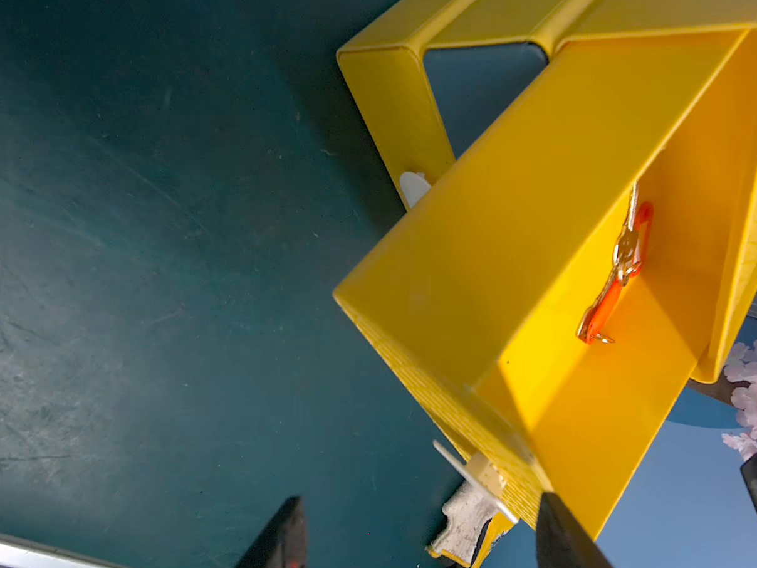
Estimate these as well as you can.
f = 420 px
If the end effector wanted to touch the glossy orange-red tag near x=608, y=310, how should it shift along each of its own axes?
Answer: 12.1 cm to the right / 6.8 cm down / 16.7 cm forward
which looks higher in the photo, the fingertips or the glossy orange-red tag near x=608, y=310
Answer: The glossy orange-red tag near x=608, y=310
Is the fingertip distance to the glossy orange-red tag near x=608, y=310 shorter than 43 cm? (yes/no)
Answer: Yes
